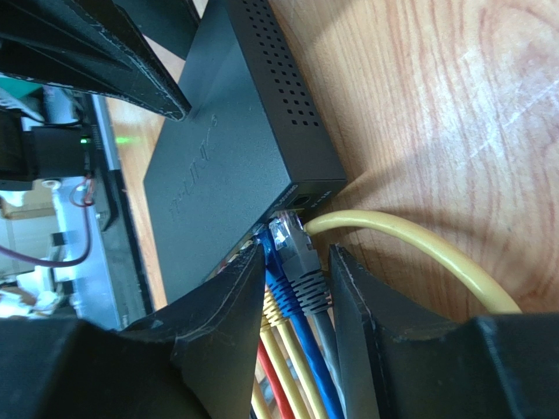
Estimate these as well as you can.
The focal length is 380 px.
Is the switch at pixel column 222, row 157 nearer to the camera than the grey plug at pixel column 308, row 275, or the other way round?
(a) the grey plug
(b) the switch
(a) the grey plug

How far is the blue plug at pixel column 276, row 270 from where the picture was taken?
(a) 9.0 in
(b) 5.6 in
(b) 5.6 in

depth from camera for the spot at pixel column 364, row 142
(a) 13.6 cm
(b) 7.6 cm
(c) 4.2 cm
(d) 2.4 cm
(a) 13.6 cm

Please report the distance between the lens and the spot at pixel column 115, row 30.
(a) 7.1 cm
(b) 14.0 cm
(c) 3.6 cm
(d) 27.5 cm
(b) 14.0 cm

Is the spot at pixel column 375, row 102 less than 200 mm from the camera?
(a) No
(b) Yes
(b) Yes

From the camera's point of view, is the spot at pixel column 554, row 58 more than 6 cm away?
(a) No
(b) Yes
(b) Yes

